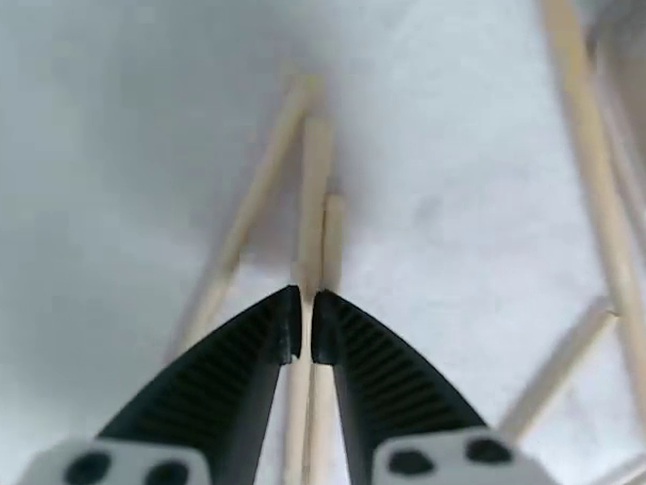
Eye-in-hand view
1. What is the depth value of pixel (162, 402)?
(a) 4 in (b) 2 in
a
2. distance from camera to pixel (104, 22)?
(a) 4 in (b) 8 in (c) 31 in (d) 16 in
a
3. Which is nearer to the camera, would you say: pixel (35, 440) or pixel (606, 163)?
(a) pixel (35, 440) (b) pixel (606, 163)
b
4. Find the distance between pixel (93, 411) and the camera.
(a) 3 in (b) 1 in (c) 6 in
c
